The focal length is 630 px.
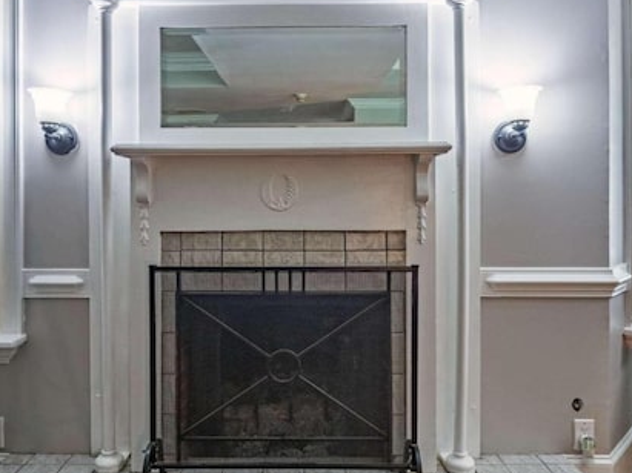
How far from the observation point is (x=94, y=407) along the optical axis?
99.8 inches

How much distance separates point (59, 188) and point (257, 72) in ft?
3.04

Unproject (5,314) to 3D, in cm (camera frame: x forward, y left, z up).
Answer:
(248, 125, -31)

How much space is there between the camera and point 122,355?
2.48 m

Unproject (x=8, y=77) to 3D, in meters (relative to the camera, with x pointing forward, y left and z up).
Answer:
(2.43, 1.23, 0.64)

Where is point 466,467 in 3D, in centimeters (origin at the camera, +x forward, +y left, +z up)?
(244, -56, -87)

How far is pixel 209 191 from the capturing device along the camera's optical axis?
2.46 m

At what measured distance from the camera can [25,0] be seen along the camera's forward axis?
243cm

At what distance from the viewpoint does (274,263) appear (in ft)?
8.15

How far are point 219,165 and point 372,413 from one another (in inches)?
43.7

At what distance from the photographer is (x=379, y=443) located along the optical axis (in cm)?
234

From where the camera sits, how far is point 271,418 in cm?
237

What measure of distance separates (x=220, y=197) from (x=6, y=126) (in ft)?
2.97

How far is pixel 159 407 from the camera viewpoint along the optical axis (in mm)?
2455

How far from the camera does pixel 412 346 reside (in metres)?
2.30

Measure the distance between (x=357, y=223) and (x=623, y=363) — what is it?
51.2 inches

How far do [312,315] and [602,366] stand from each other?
47.3 inches

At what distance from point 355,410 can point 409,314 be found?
1.39 ft
